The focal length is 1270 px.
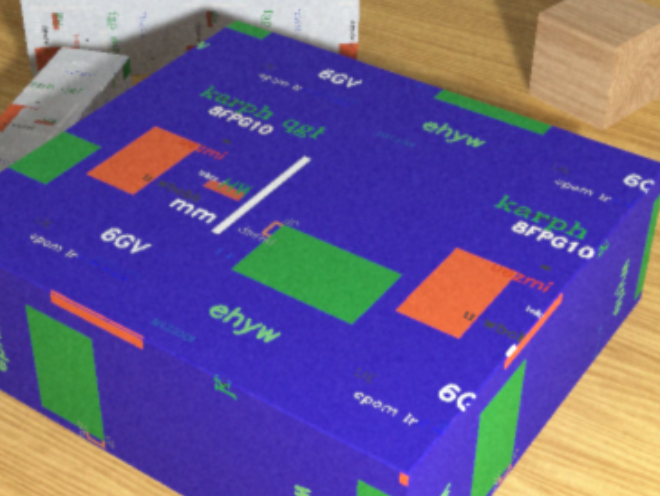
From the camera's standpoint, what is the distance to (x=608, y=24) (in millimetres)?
749

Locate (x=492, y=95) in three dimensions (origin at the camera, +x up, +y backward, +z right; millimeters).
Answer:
(95, -793, 101)

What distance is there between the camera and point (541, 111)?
30.67 inches

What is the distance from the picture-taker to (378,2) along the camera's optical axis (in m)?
0.89

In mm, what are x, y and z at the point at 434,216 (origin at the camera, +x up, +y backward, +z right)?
(14, -555, 46)

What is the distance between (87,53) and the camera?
75.1cm

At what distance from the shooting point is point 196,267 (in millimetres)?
524

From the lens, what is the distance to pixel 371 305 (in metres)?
0.51

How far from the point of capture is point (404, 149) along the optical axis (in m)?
0.60

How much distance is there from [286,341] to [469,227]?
107mm

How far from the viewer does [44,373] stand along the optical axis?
0.55 meters
